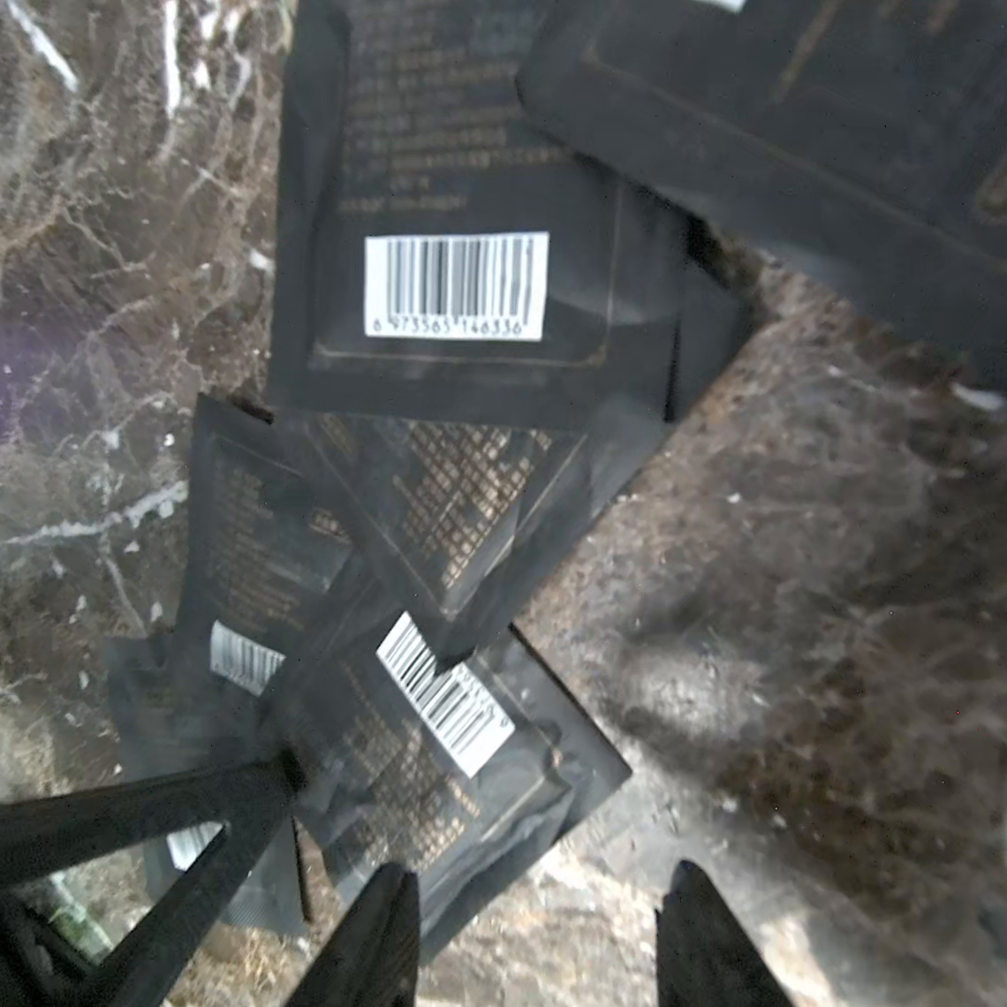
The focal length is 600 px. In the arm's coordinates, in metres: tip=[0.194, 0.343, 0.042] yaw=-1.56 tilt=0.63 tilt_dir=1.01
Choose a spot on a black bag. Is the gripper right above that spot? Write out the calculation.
Black bag: pixel (976, 160)
Going straight down, the gripper lands at: (607, 797)
Offset right in the image ~ 0.050 m
Offset up in the image ~ 0.095 m
Image right, in the arm's axes = (cos(yaw), sin(yaw)) = (cos(-1.56), sin(-1.56)) = (0.011, -1.000)
Image up, in the arm's axes = (-sin(yaw), cos(yaw)) = (1.000, 0.011)
Move = offset right * image right + offset up * image up = 0.050 * (0.011, -1.000) + 0.095 * (1.000, 0.011) = (0.096, -0.049) m
New position = tip + move = (0.194, 0.343) + (0.096, -0.049) = (0.290, 0.294) m
Length of the move = sqrt(0.096**2 + (-0.049)**2) = 0.108 m
Lined up (within 0.02 m)? 0.108 >= 0.02, so no
